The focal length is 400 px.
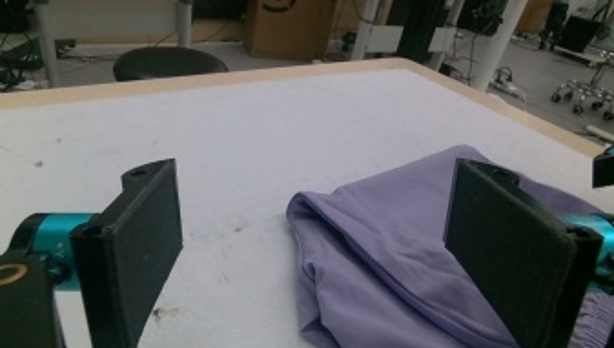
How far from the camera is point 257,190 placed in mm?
289

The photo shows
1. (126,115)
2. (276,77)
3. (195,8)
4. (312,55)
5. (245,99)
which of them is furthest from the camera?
(312,55)

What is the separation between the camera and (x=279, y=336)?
0.194 metres

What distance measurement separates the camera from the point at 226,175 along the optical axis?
11.71 inches

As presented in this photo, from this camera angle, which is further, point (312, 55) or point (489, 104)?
point (312, 55)

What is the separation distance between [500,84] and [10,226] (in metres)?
3.231

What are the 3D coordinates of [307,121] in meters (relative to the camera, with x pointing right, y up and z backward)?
(-0.001, 0.053, -0.403)

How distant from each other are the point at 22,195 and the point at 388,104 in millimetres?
384

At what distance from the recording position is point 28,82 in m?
1.672

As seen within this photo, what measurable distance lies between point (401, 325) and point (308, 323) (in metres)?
0.047

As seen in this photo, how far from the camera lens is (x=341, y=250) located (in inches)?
9.39

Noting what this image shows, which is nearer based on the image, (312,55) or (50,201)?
(50,201)

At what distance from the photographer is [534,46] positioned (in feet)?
13.334

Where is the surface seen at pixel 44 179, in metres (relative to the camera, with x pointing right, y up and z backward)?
(-0.176, -0.004, -0.252)

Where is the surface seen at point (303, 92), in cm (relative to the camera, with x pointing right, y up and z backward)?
(-0.5, 9.6, -46.5)

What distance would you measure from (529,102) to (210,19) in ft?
7.374

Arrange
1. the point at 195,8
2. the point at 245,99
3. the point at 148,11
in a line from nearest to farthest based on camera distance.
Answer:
the point at 245,99 → the point at 148,11 → the point at 195,8

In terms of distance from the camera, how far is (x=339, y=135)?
1.282ft

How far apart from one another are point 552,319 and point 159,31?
1990mm

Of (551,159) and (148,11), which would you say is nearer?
(551,159)

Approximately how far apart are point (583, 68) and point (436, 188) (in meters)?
4.452

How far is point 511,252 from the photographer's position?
8.5cm

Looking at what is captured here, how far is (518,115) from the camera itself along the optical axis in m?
0.558
